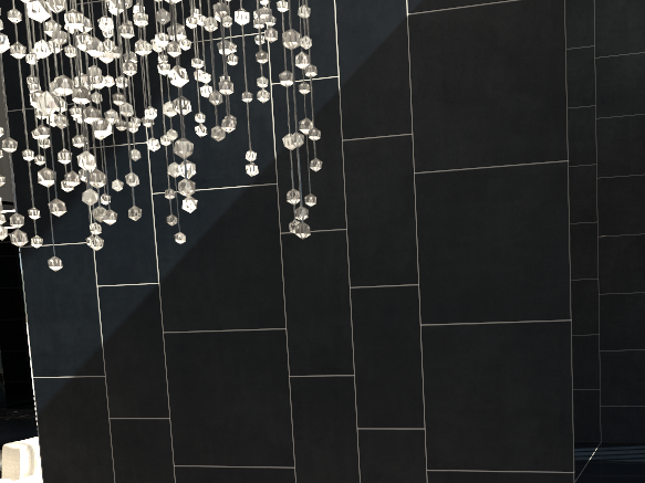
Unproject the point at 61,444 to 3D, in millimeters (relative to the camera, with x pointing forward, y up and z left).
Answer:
(4185, -884, 1136)

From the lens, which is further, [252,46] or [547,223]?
[252,46]

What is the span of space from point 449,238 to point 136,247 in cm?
132

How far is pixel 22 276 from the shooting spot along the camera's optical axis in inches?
168

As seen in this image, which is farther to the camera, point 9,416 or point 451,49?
point 9,416

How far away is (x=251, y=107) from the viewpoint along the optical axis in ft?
12.7

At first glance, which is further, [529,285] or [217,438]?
[217,438]

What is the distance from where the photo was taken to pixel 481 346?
349cm

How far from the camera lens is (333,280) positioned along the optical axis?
147 inches

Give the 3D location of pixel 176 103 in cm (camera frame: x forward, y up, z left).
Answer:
(272, 36, 39)

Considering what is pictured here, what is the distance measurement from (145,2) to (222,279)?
43.6 inches

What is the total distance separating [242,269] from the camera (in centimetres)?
387

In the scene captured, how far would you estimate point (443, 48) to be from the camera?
11.8ft

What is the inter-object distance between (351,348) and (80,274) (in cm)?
124

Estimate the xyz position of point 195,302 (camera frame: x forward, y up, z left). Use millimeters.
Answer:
(3949, -251, 512)

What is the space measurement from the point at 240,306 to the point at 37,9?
72.0 inches

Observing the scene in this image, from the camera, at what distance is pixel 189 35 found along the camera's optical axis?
398 centimetres

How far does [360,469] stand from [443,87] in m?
1.46

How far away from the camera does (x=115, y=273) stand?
161 inches

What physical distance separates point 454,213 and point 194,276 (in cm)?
110

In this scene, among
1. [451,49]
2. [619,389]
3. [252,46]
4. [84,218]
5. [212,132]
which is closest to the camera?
[212,132]

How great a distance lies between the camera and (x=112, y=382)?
4092 mm

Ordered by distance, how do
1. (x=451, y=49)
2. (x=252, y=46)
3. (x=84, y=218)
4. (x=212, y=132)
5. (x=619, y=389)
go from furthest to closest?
(x=84, y=218), (x=252, y=46), (x=451, y=49), (x=619, y=389), (x=212, y=132)
